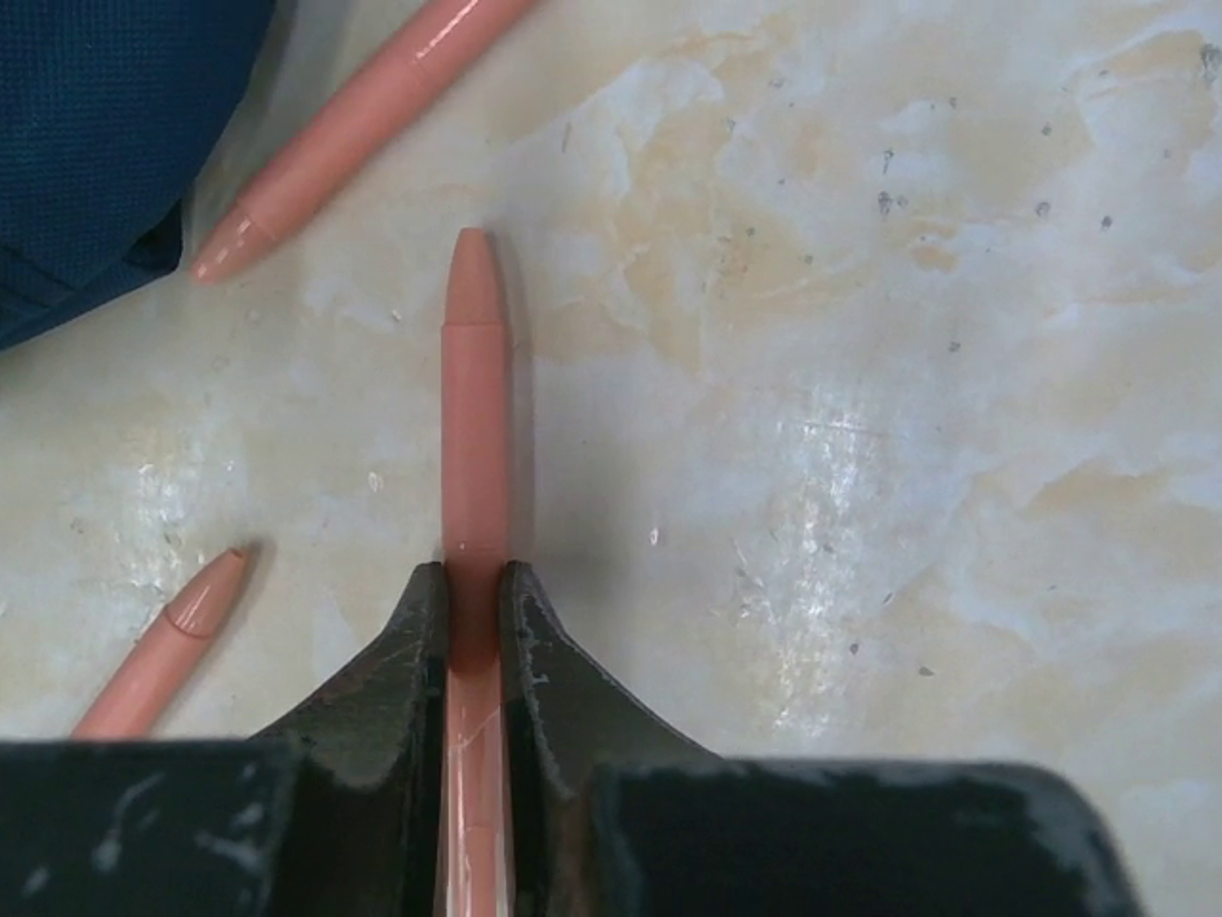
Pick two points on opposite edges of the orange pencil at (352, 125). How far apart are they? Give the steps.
True size ≈ 1.2 cm
Endpoints: (328, 100), (376, 150)
Size in pixels = √((376 − 328)² + (150 − 100)²) = 69 px
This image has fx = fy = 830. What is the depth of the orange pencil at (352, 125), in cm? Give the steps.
Depth = focal length × true size ÷ size in pixels = 830 × 1.2 ÷ 69 = 14.4 cm
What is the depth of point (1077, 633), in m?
0.140
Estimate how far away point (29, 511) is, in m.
0.164
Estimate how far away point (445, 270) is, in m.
0.149
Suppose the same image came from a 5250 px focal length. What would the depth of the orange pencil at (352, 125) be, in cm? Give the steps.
Depth = focal length × true size ÷ size in pixels = 5250 × 1.2 ÷ 69 = 91.3 cm
